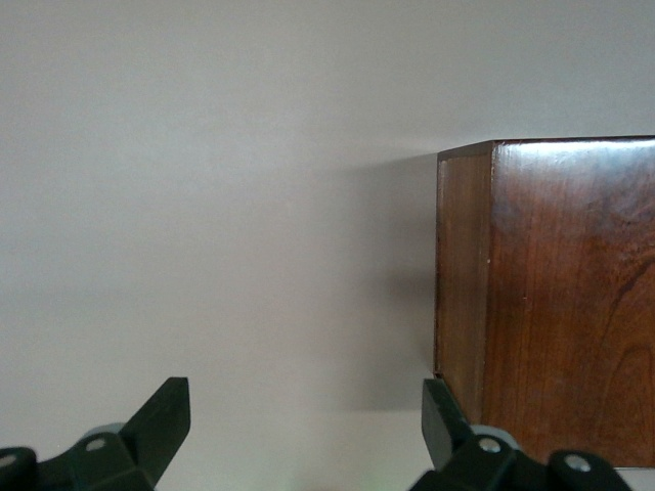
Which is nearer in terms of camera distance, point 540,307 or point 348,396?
point 540,307

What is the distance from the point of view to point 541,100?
0.55 metres

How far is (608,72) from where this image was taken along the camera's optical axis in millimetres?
543

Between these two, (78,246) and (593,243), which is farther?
(78,246)

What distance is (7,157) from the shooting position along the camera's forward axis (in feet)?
1.92

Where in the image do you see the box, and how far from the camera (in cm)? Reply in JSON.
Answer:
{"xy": [553, 297], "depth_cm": 38.5}

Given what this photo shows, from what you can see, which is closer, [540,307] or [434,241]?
[540,307]

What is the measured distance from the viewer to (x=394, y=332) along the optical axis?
0.62m

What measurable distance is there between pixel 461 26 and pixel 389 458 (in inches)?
26.45

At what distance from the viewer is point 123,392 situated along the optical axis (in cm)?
65.0

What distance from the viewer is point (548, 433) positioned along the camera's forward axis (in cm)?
41.1

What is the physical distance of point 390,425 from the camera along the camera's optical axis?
64.8 centimetres

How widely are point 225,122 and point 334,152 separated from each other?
6.39 inches

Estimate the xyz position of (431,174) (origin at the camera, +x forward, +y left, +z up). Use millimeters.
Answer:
(574, -146, 110)

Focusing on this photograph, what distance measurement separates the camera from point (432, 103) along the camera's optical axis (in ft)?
1.83

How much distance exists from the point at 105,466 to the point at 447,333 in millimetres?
500

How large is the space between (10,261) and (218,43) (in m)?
0.46

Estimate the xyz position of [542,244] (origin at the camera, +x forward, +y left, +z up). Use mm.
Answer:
(376, -202, 5)
